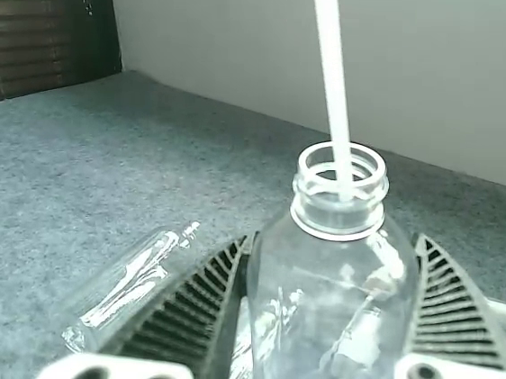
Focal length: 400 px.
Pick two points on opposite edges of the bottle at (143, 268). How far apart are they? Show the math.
Real size ≈ 13.0 cm
Edges: (64, 339), (196, 222)
Size in pixels = √((196 - 64)² + (339 - 222)²) = 176 px
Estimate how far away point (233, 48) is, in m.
0.568
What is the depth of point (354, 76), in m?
0.485
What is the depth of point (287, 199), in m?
0.393
